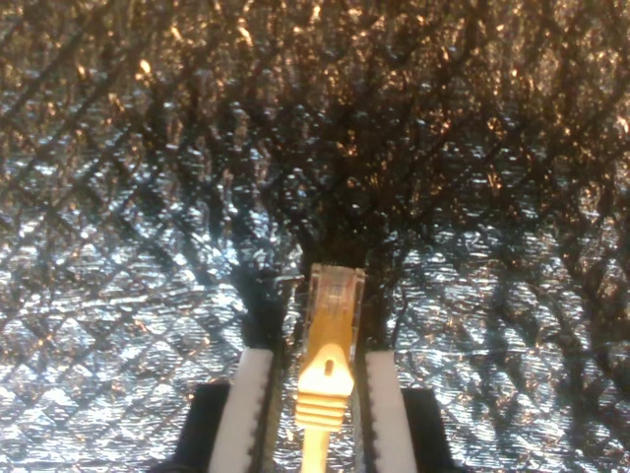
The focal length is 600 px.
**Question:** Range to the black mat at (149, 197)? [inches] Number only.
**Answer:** 4.8

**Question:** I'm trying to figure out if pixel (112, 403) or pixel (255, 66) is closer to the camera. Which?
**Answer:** pixel (255, 66)

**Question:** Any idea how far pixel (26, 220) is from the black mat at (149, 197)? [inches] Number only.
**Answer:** 1.0

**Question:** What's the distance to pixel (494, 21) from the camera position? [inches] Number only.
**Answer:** 4.4

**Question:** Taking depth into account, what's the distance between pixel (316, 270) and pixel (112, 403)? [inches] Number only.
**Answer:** 2.4

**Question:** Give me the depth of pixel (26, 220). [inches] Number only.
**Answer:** 4.9

